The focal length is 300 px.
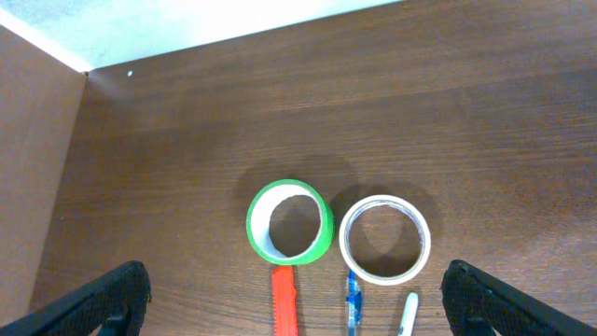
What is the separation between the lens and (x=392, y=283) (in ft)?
0.990

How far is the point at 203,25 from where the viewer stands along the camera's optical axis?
475mm

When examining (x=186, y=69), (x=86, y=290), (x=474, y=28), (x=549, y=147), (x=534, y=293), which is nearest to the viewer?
(x=86, y=290)

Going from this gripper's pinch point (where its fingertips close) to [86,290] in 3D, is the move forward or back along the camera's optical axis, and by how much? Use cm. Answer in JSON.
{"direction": "back", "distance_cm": 2.3}

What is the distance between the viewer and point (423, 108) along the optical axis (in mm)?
367

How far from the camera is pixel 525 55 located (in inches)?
13.80

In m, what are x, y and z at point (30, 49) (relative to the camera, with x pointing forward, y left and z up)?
(0.496, 0.444, 0.197)

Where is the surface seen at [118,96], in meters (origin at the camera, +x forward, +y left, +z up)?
(0.537, 0.323, 0.129)

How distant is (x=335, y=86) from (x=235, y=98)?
0.499ft

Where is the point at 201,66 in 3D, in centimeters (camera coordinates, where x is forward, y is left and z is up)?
(49.7, 15.9, 16.8)

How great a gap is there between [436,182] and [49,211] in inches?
23.23

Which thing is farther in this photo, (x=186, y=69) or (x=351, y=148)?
(x=186, y=69)

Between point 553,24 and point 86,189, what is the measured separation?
0.692 meters

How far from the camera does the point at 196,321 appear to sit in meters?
0.369

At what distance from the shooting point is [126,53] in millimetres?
539

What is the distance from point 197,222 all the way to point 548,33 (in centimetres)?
49.2

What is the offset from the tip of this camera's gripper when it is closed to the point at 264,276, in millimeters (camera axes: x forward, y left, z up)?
(267, 40, -95)

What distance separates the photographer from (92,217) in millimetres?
469

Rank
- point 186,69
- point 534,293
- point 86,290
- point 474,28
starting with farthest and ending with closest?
1. point 186,69
2. point 474,28
3. point 534,293
4. point 86,290

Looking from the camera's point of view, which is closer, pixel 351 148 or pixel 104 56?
pixel 351 148

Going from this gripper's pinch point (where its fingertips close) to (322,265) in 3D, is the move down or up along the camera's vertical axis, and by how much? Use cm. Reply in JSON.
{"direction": "down", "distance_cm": 7.7}

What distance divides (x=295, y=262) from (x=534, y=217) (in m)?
0.246

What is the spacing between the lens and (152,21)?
0.467m

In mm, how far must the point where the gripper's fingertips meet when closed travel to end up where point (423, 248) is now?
245

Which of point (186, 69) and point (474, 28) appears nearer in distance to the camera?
point (474, 28)

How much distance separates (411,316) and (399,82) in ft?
0.895

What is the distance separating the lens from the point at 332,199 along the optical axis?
367mm
